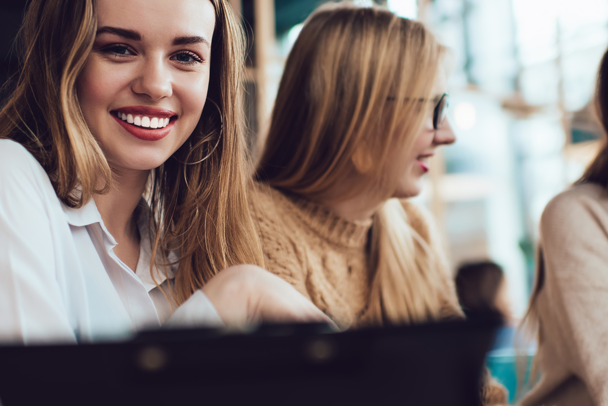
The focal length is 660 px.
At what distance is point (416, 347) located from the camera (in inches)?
16.1

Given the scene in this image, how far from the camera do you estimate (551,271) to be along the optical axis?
1590 mm

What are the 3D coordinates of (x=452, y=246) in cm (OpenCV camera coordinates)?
(105, 30, 476)

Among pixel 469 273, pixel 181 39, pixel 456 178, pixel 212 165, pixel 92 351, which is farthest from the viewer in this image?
pixel 456 178

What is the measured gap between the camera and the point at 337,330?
42 centimetres

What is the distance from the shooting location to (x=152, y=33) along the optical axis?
3.21ft

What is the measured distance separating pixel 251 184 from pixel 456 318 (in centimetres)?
105

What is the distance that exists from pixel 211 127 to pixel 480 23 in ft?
14.6

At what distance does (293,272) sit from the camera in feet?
4.96

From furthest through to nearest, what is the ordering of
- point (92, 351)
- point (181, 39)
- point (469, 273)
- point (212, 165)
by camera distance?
point (469, 273), point (212, 165), point (181, 39), point (92, 351)

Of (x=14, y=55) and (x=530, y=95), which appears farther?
(x=530, y=95)

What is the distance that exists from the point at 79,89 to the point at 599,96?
1.32 metres

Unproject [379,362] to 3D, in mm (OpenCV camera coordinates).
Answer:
(45, 96, 406)

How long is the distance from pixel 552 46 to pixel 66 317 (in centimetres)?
516

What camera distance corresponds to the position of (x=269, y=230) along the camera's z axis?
5.11 feet

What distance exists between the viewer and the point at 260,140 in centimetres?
226

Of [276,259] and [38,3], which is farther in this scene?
[276,259]

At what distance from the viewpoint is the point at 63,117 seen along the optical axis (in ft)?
3.07

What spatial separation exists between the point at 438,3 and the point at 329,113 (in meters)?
3.66

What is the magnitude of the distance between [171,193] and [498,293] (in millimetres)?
2347

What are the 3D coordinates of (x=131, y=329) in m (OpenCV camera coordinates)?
(-0.24, 0.17, 0.91)

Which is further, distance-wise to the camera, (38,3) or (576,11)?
(576,11)

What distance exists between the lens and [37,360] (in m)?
0.38
